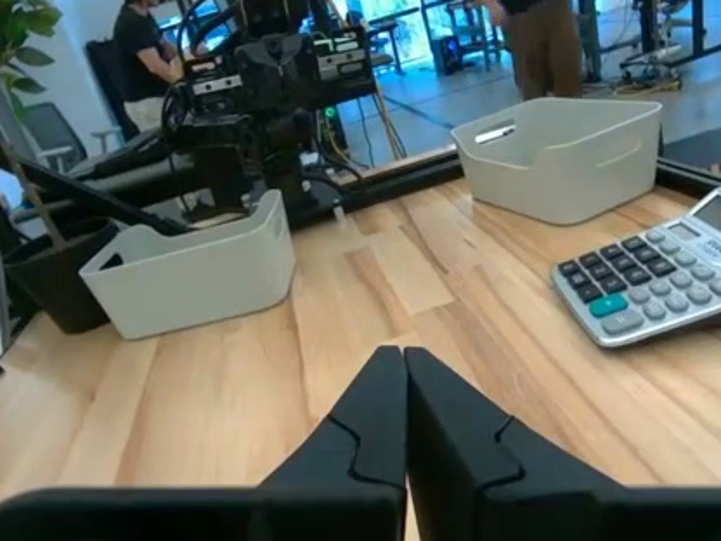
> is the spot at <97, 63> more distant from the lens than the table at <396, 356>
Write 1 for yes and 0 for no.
1
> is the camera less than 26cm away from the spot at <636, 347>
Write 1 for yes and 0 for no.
0
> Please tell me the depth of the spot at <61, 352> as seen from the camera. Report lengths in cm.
about 58.8cm
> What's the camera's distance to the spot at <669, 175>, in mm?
about 552mm
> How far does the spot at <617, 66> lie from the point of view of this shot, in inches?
about 179.7in
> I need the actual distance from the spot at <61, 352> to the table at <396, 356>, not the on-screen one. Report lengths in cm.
about 58.9cm
